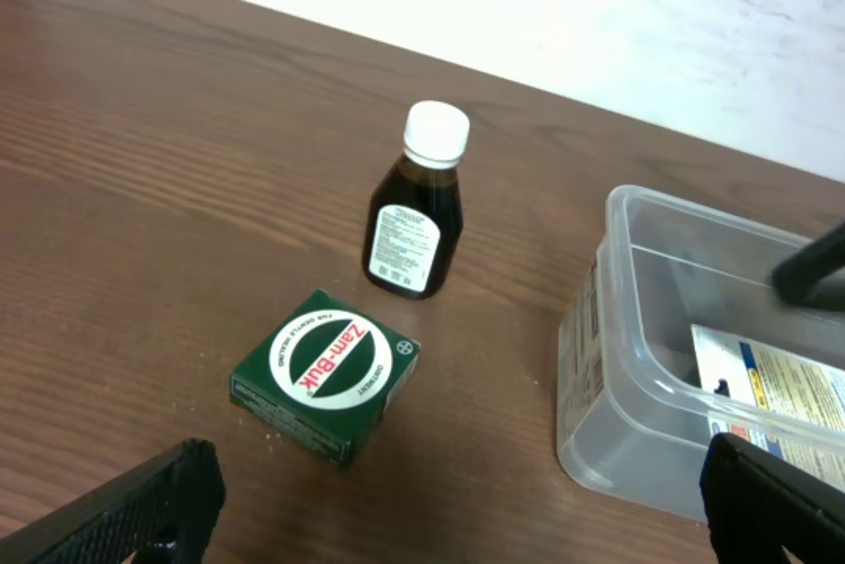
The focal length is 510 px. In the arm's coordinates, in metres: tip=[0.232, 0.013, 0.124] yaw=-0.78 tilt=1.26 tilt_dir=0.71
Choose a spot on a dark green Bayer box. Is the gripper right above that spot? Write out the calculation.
Dark green Bayer box: at (318, 381)
Going straight down, the gripper lands: below the image
Offset right in the image: about -0.032 m
Offset up in the image: about 0.088 m
Image right, in the arm's axes = (cos(yaw), sin(yaw)) = (cos(-0.78), sin(-0.78)) = (0.711, -0.703)
Image up, in the arm's axes = (-sin(yaw), cos(yaw)) = (0.703, 0.711)
Move = offset right * image right + offset up * image up = -0.032 * (0.711, -0.703) + 0.088 * (0.703, 0.711) = (0.039, 0.085) m
Goal = tip + move = (0.232, 0.013) + (0.039, 0.085) = (0.271, 0.098) m
Length of the move = sqrt(0.039^2 + 0.085^2) = 0.094 m
Lined up (within 0.02 m)? 0.094 >= 0.02, so no
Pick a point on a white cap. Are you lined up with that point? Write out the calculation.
White cap: at (437, 130)
Going straight down, the gripper lands: below the image
Offset right in the image: about 0.000 m
Offset up in the image: about 0.178 m
Image right, in the arm's axes = (cos(yaw), sin(yaw)) = (cos(-0.78), sin(-0.78)) = (0.711, -0.703)
Image up, in the arm's axes = (-sin(yaw), cos(yaw)) = (0.703, 0.711)
Move = offset right * image right + offset up * image up = 0.000 * (0.711, -0.703) + 0.178 * (0.703, 0.711) = (0.125, 0.127) m
Goal = tip + move = (0.232, 0.013) + (0.125, 0.127) = (0.357, 0.140) m
Length of the move = sqrt(0.125^2 + 0.127^2) = 0.178 m
Lined up (within 0.02 m)? 0.178 >= 0.02, so no
